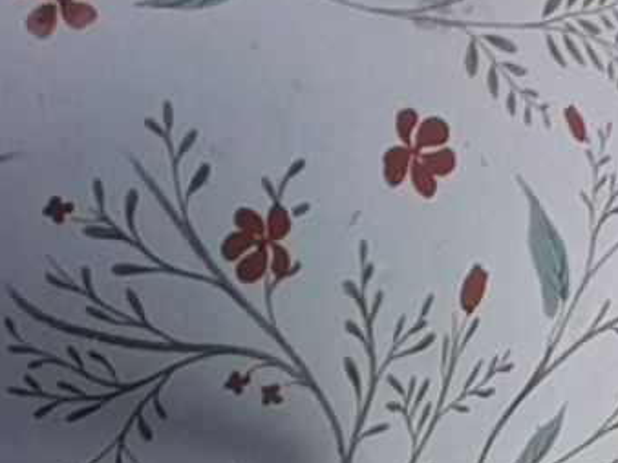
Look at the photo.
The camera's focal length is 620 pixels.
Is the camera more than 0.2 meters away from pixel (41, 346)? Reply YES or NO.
NO

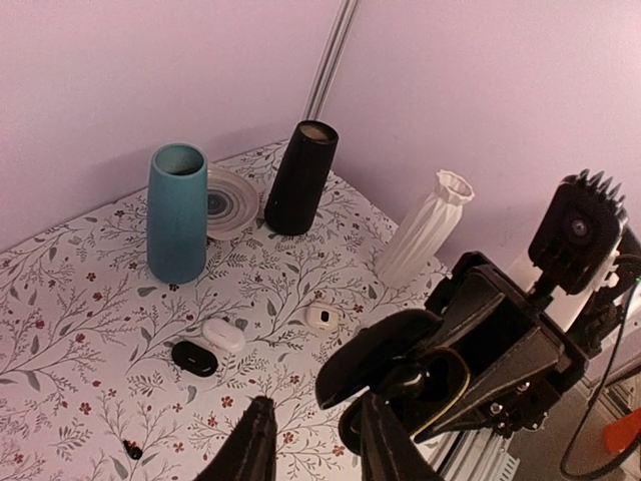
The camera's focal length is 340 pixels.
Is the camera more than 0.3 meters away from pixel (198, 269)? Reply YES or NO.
YES

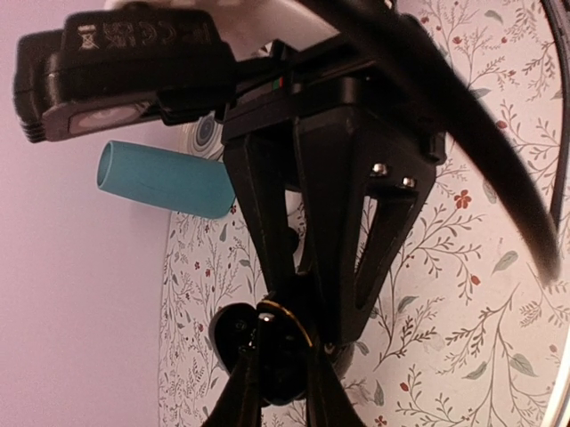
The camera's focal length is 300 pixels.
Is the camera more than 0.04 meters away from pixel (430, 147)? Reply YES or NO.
YES

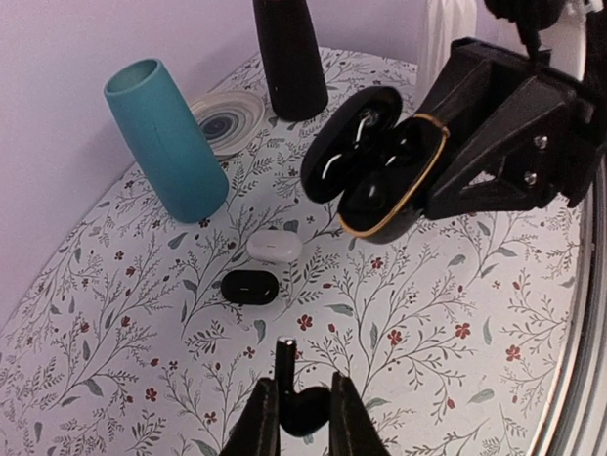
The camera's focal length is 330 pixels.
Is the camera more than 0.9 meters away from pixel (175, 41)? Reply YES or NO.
NO

